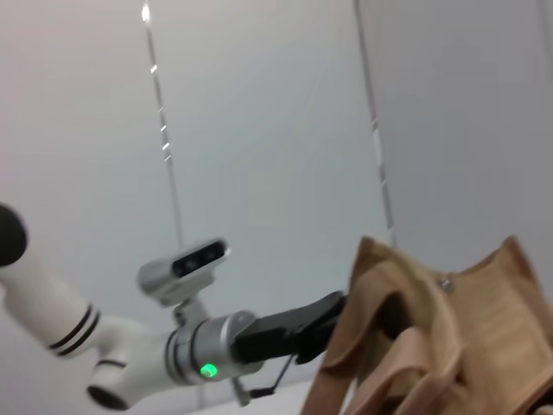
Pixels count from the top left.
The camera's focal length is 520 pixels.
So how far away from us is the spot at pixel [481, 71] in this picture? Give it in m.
Its depth is about 0.799 m.
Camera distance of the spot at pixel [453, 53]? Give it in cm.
I'd estimate 84.5 cm.
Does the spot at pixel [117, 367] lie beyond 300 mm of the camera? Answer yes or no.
Yes.
